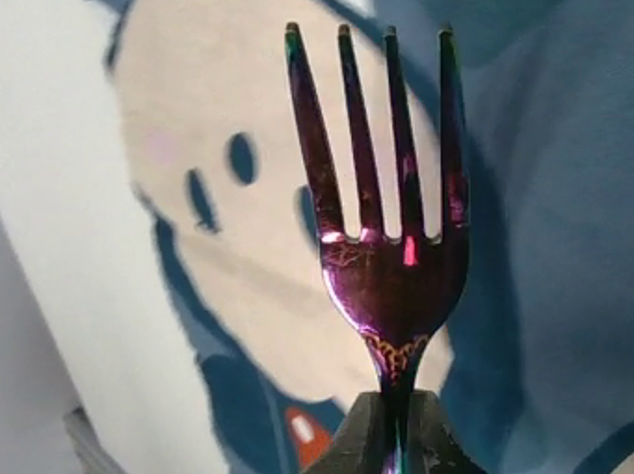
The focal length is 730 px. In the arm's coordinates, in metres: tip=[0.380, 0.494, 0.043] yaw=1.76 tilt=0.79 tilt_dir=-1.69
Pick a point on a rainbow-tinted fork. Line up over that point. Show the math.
Rainbow-tinted fork: at (395, 287)
Going straight down, the gripper lands at: (456, 359)
Error right in the image ~ 0.001 m
Error up in the image ~ 0.030 m
Image right, in the arm's axes = (cos(yaw), sin(yaw)) = (cos(1.76), sin(1.76)) = (-0.188, 0.982)
Image up, in the arm's axes = (-sin(yaw), cos(yaw)) = (-0.982, -0.188)
Move = error right * image right + error up * image up = 0.001 * (-0.188, 0.982) + 0.030 * (-0.982, -0.188) = (-0.030, -0.005) m
Goal = tip + move = (0.380, 0.494) + (-0.030, -0.005) = (0.350, 0.489) m
Length of the move = sqrt((-0.030)**2 + (-0.005)**2) = 0.030 m
Lined up before moving (within 0.02 m)? 0.030 >= 0.02, so no
